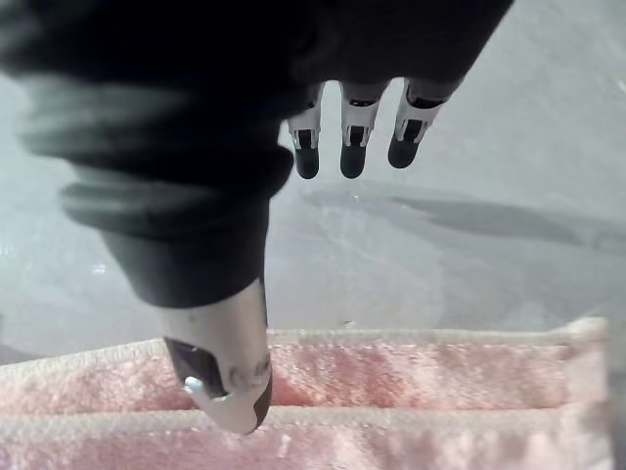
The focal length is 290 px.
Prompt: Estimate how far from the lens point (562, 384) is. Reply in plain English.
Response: Looking through the camera, point (562, 384) is about 190 millimeters away.

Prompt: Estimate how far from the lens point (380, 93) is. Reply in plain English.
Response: Looking through the camera, point (380, 93) is about 108 millimeters away.

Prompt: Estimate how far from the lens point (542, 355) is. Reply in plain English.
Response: Looking through the camera, point (542, 355) is about 193 millimeters away.

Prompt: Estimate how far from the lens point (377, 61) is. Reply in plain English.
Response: Looking through the camera, point (377, 61) is about 62 millimeters away.

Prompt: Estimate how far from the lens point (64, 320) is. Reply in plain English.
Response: Looking through the camera, point (64, 320) is about 161 millimeters away.

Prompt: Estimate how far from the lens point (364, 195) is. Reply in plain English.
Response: Looking through the camera, point (364, 195) is about 196 millimeters away.

